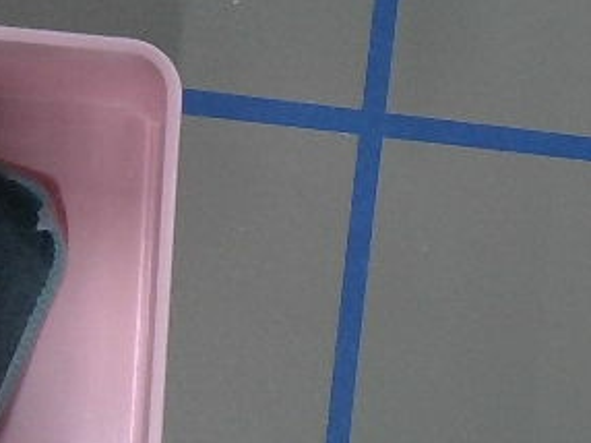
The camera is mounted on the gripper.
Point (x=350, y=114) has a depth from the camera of 39.4 cm.
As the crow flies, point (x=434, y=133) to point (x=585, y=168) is 6.9 cm.
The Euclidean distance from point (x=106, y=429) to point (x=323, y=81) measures 16.5 cm.
